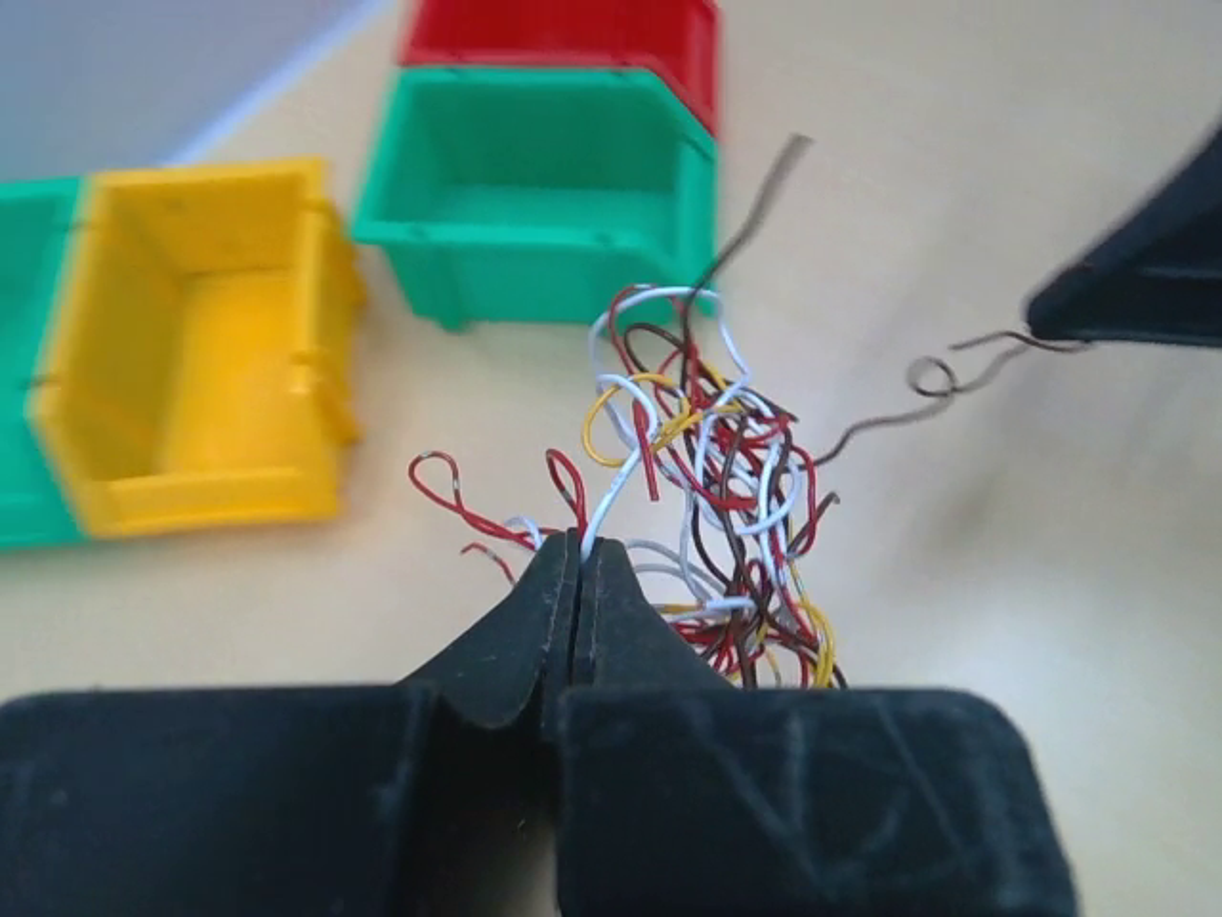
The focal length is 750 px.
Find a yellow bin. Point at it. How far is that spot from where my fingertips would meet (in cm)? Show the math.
Where the fingertips would meet: pixel (586, 550), depth ≈ 14.9 cm
Yellow bin: pixel (193, 396), depth ≈ 40.7 cm
Ahead = object depth - fingertip depth = 40.7 - 14.9 = 25.8 cm
Right of the fingertips ≈ -22.6 cm
Down from the fingertips ≈ -5.6 cm
Total distance = √(ahead² + right² + down²) = √(25.8² + (-22.6)² + (-5.6)²) = 34.8 cm
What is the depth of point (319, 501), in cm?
34.7
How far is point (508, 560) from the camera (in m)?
0.369
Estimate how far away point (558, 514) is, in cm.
37.8
